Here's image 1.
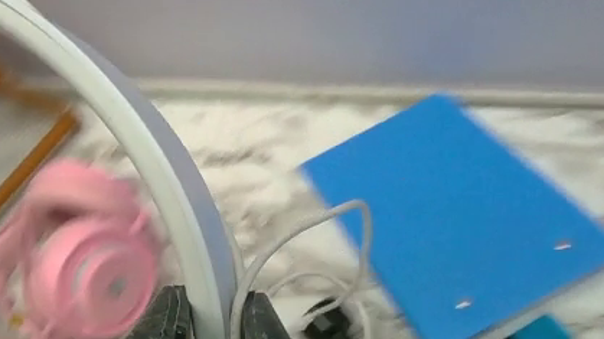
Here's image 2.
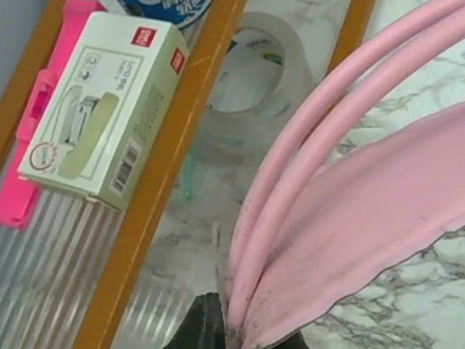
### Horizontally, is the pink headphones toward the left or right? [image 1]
left

